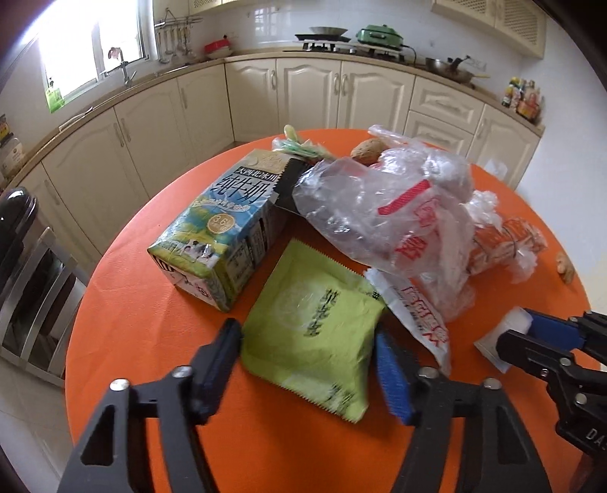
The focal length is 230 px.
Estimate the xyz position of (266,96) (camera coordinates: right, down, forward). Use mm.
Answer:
(-231, -1028, 1192)

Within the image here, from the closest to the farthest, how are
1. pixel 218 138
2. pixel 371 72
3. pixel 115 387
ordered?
1. pixel 115 387
2. pixel 371 72
3. pixel 218 138

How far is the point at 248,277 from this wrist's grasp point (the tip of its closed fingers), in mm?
48

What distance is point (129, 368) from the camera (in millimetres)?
111

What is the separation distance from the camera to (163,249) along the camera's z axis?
0.380 ft

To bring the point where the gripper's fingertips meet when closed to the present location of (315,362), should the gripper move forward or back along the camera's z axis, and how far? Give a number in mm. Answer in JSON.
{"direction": "back", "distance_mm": 22}

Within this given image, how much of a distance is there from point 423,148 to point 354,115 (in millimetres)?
1277

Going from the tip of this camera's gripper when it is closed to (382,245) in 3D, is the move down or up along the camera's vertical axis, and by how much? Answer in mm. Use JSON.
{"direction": "up", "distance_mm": 44}

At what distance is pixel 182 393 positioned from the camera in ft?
0.21

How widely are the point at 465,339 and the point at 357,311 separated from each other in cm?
8.2

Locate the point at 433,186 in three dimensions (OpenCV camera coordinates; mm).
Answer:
(59, -37, 95)

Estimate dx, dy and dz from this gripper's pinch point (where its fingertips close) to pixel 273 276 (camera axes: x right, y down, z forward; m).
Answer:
(-0.018, -0.029, 0.007)

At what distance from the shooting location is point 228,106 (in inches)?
51.67

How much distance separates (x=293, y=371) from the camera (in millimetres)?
110

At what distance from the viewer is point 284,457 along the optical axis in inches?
3.58

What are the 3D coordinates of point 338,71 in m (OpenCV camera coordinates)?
(0.175, -1.007, 0.937)

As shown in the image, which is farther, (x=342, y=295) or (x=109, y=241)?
(x=109, y=241)

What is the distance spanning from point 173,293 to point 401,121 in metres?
1.33

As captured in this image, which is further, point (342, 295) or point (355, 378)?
point (342, 295)

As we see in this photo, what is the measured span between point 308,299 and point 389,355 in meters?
0.05

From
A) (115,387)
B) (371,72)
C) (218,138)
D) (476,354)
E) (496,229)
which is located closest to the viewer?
(115,387)

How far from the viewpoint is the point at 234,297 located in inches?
5.50

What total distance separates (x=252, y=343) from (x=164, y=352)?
0.192 ft

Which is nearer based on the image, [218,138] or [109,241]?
[109,241]

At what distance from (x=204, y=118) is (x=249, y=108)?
0.30 meters

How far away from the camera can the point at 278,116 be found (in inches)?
50.52

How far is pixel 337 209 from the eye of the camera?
11.1 centimetres
